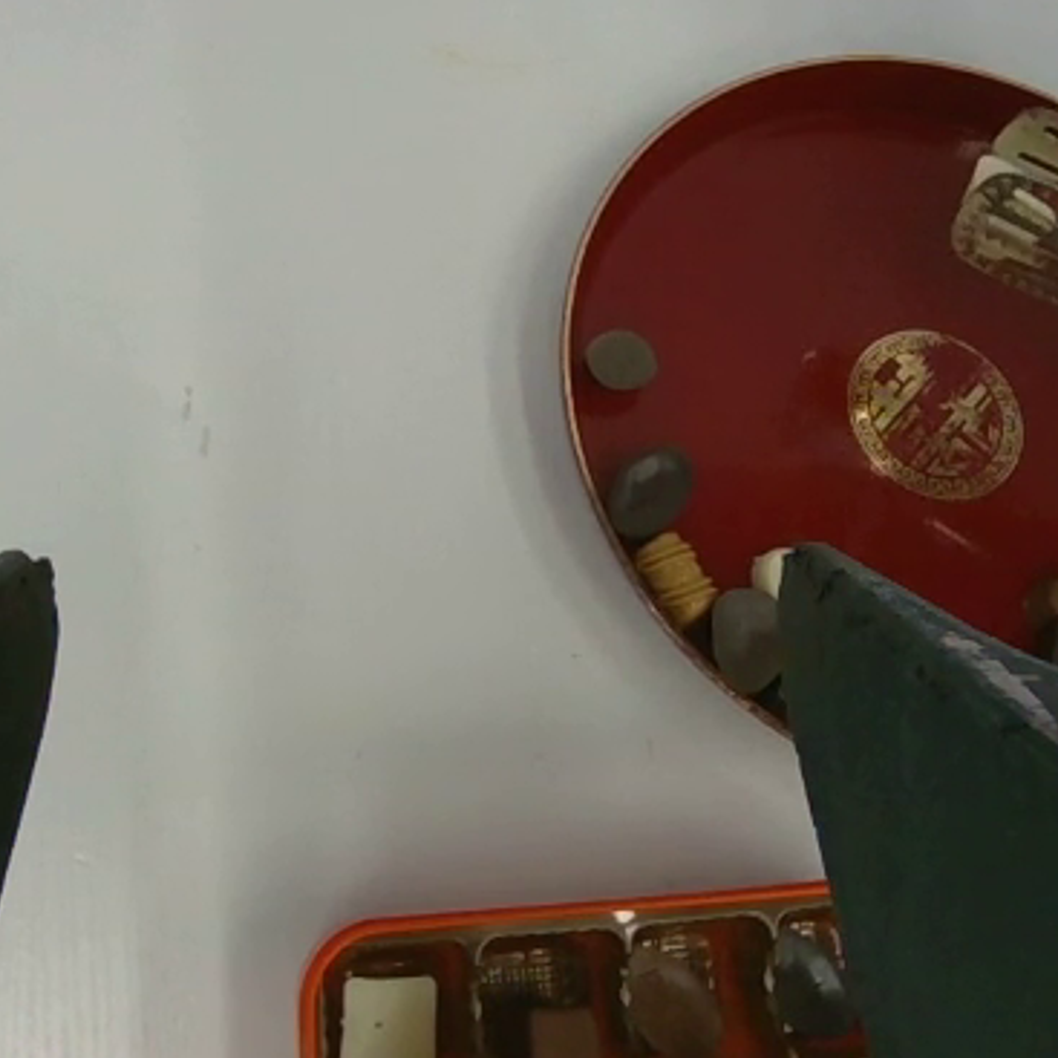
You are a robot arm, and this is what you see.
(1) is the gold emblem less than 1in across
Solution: no
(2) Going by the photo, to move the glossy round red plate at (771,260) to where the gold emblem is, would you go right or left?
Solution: right
